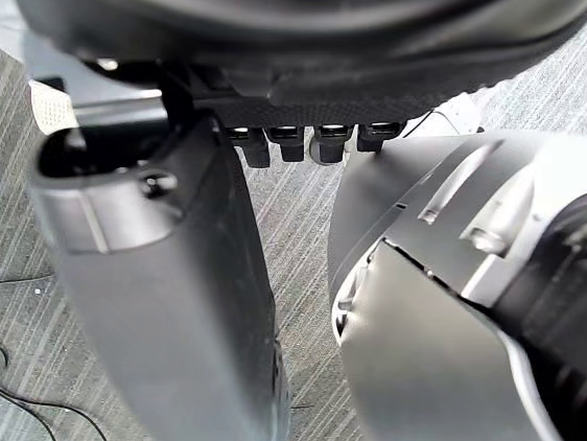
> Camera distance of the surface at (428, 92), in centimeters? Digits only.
6
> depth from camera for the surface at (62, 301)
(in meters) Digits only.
0.68
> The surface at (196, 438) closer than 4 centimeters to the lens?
No.
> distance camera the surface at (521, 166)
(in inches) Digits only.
3
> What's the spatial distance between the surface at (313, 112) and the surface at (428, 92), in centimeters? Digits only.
3
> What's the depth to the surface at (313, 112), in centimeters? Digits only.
8
